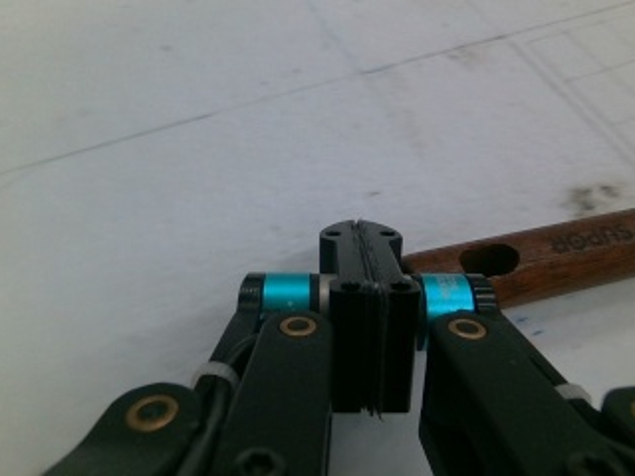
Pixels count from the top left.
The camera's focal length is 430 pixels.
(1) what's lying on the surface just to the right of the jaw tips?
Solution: a brown wooden handle
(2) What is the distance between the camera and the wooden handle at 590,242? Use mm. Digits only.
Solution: 98
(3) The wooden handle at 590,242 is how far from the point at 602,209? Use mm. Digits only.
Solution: 44
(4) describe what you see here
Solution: A black gripper with teal-blue joints has its jaws together over a marked white surface, with a brown wooden handle with a hole in it lying to the right.
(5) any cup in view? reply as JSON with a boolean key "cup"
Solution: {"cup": false}
